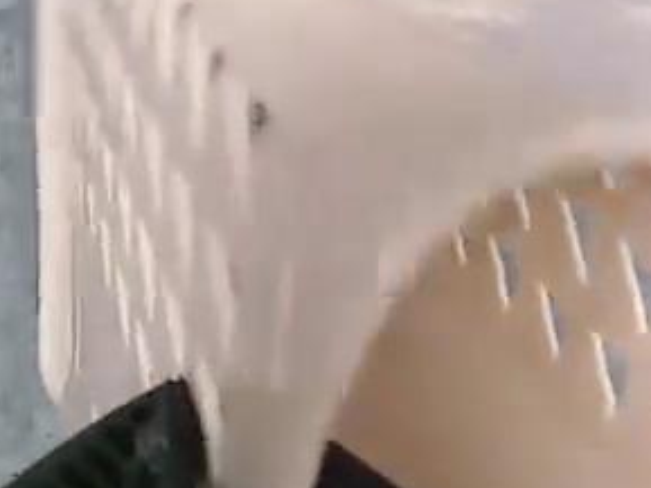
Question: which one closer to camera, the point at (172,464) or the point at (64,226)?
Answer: The point at (172,464).

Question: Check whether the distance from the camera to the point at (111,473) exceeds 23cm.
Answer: No.

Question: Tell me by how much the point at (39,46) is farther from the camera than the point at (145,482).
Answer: Approximately 11.5cm.

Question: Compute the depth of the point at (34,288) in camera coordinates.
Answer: Approximately 24.6cm.

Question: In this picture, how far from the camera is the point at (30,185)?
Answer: Approximately 23.7cm.

